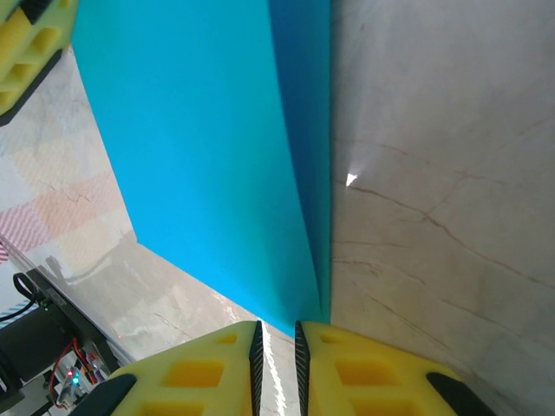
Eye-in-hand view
[request] nearer the camera? pixel (202,91) or the circuit board located at (69,377)
[reply] pixel (202,91)
[request] If you measured from the camera, would pixel (58,356) or pixel (287,233) be closer?
[reply] pixel (287,233)
[request] I'm wondering how far the paper located at (208,156) is from the circuit board located at (69,377). In mm, please. No need to be exact. Digits only.
[reply] 453
[request] Of pixel (79,103) and the paper located at (208,156), which lies nearer to the camera?
[reply] paper located at (208,156)
[request] Who's farther from the camera here, pixel (446,367) or pixel (49,180)?
[reply] pixel (49,180)
[request] Could you tell me how far apart pixel (58,356) and pixel (55,347) really are (mm)? No need to be exact. Digits only.
[reply] 13
